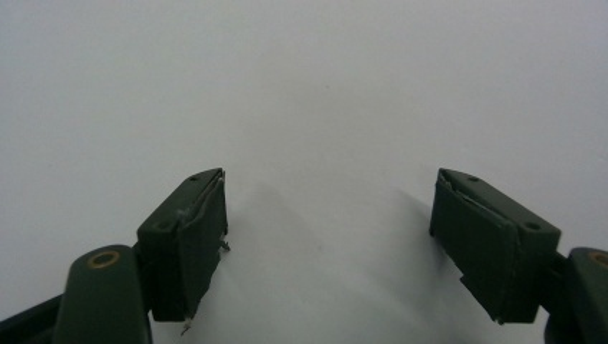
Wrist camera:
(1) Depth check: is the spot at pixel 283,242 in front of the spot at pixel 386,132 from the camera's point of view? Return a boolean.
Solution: true
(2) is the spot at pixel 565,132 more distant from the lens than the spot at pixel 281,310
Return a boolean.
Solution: true
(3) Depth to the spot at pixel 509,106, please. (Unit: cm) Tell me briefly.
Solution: Maybe 13.5 cm.
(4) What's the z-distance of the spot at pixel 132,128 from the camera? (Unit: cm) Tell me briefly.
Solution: About 13.0 cm from the camera.
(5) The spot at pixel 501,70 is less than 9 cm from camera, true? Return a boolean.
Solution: false
